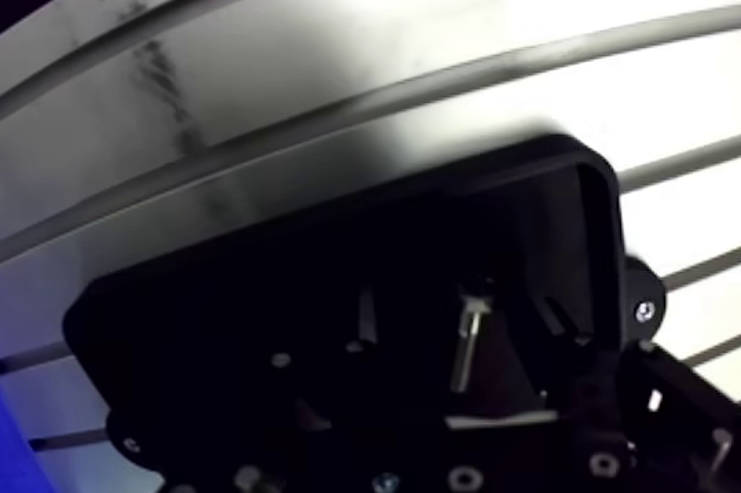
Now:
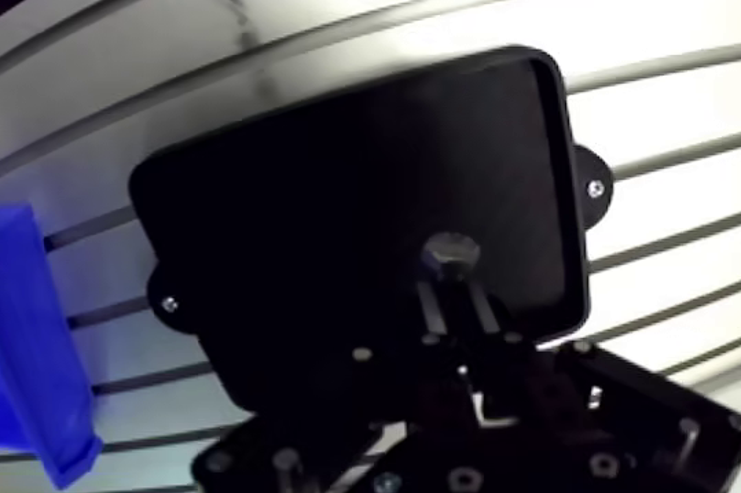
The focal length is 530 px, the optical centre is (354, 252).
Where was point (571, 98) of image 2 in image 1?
[623, 200]
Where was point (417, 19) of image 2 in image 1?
[419, 105]
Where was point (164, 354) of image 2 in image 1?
[132, 483]
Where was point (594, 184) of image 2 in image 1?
[645, 306]
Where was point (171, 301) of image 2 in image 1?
[132, 442]
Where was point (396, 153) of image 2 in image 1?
[394, 286]
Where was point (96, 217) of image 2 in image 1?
[42, 346]
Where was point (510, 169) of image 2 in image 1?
[542, 298]
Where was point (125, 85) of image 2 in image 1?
[49, 200]
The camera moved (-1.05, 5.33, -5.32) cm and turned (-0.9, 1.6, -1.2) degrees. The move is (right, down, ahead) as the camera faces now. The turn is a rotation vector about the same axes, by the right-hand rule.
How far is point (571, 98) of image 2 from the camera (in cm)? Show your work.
Match in image 1: (623, 200)
Lens distortion: too large to triangulate
Depth ≈ 22.6 cm
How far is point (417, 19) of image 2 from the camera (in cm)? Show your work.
Match in image 1: (419, 105)
Lens distortion: too large to triangulate
Depth ≈ 21.3 cm
